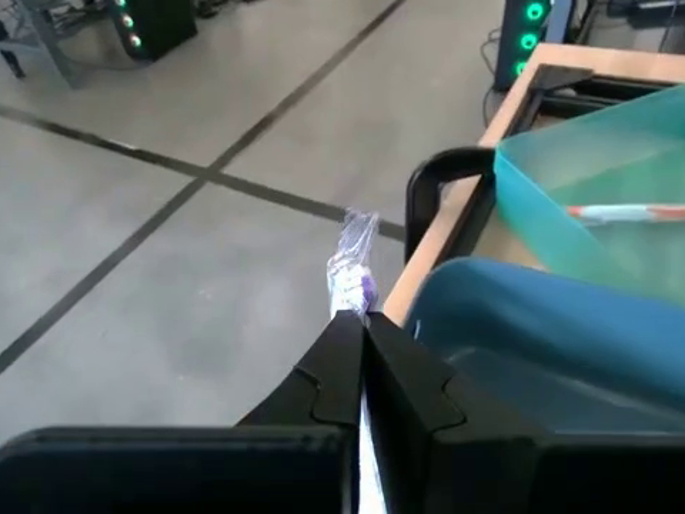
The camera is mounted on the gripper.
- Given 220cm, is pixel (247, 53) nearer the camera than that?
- No
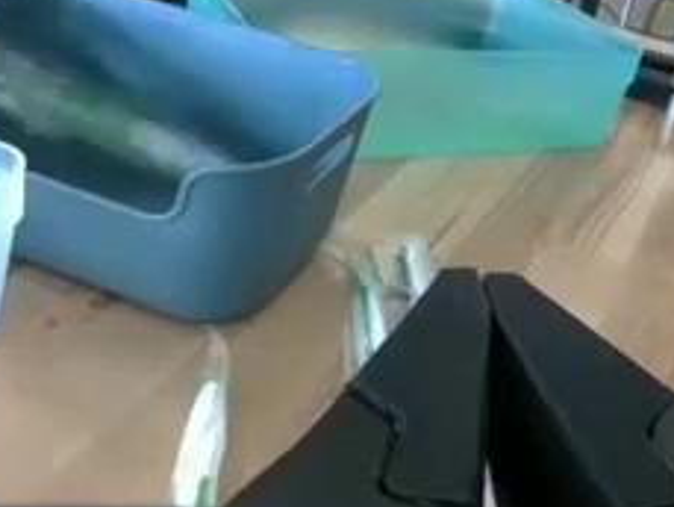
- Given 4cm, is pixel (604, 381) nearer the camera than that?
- No
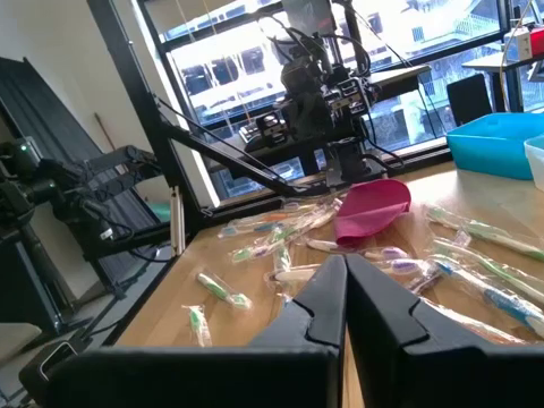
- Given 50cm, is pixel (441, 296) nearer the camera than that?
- Yes
